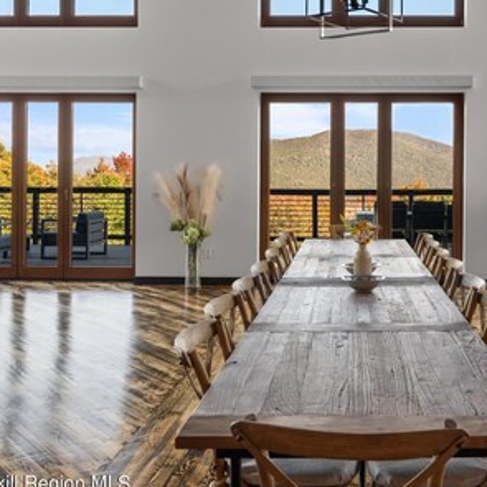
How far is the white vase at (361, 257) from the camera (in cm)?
367.4
